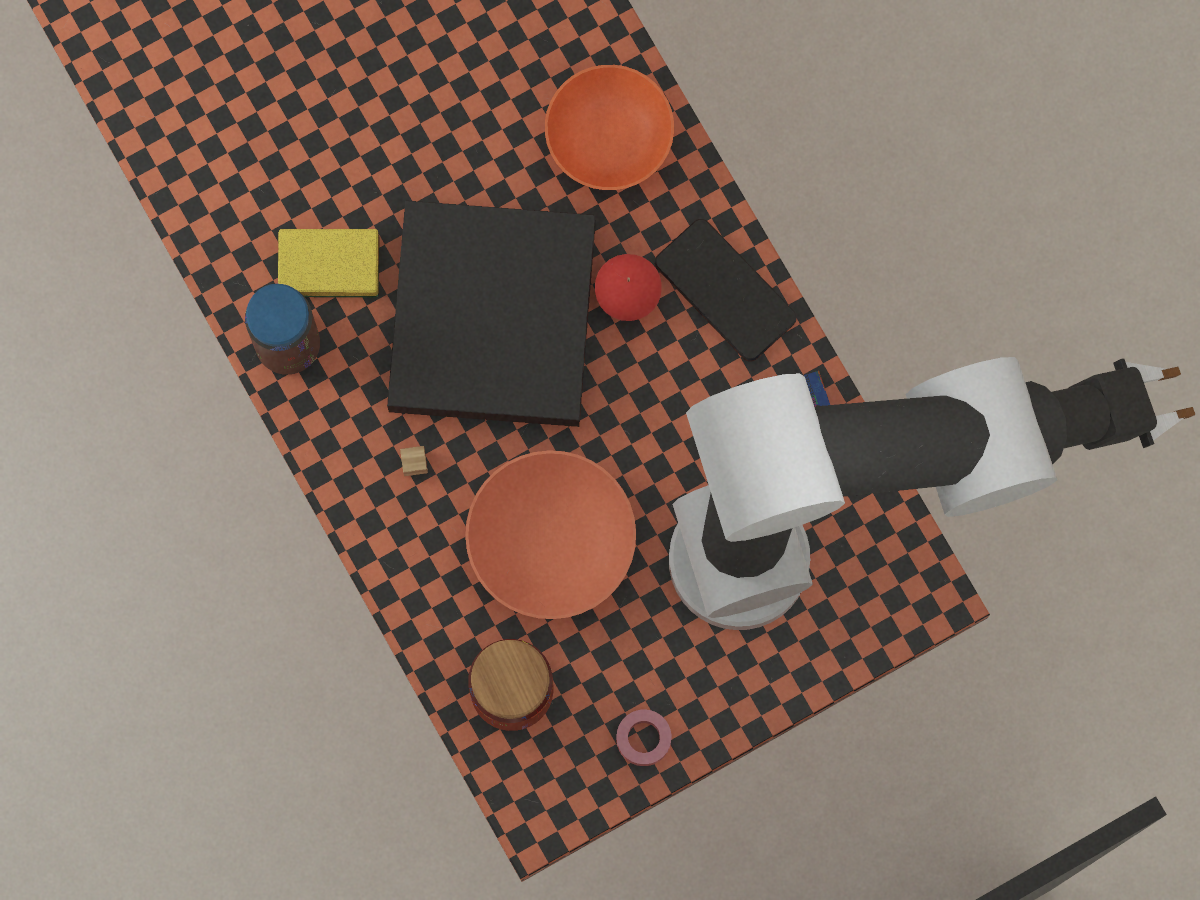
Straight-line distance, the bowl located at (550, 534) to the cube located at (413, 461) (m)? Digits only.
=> 0.16
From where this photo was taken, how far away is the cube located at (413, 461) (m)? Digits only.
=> 4.09
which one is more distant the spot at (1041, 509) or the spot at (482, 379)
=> spot at (1041, 509)
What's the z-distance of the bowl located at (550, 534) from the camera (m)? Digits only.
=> 4.10
